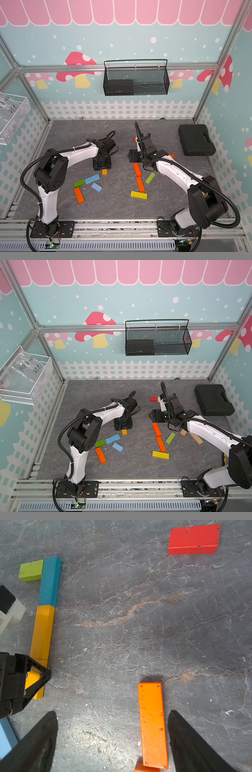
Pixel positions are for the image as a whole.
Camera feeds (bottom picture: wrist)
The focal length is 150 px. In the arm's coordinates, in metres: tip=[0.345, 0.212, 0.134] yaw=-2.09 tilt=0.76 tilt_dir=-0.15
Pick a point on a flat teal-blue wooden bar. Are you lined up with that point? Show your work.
Flat teal-blue wooden bar: pixel (49, 580)
Spot straight below the gripper: (141, 698)
Gap right in the picture ~ -0.162 m
Gap up in the picture ~ 0.185 m
Picture right, in the arm's axes = (cos(yaw), sin(yaw)) = (cos(-2.09), sin(-2.09)) = (-0.496, -0.868)
Picture up, in the arm's axes = (-sin(yaw), cos(yaw)) = (0.868, -0.496)
Move = gap right * picture right + gap up * picture up = -0.162 * (-0.496, -0.868) + 0.185 * (0.868, -0.496) = (0.241, 0.049) m
Goal = tip + move = (0.345, 0.212) + (0.241, 0.049) = (0.586, 0.261) m
Distance to move = sqrt(0.241**2 + 0.049**2) = 0.246 m
Lined up (within 0.02 m)? 0.246 >= 0.02, so no
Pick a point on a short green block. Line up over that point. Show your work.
Short green block: pixel (30, 571)
Spot straight below the gripper: (141, 698)
Gap right in the picture ~ -0.210 m
Gap up in the picture ~ 0.214 m
Picture right, in the arm's axes = (cos(yaw), sin(yaw)) = (cos(-2.09), sin(-2.09)) = (-0.496, -0.868)
Picture up, in the arm's axes = (-sin(yaw), cos(yaw)) = (0.868, -0.496)
Move = gap right * picture right + gap up * picture up = -0.210 * (-0.496, -0.868) + 0.214 * (0.868, -0.496) = (0.290, 0.076) m
Goal = tip + move = (0.345, 0.212) + (0.290, 0.076) = (0.635, 0.288) m
Distance to move = sqrt(0.290**2 + 0.076**2) = 0.300 m
Already lined up (within 0.02 m)? 0.300 >= 0.02, so no
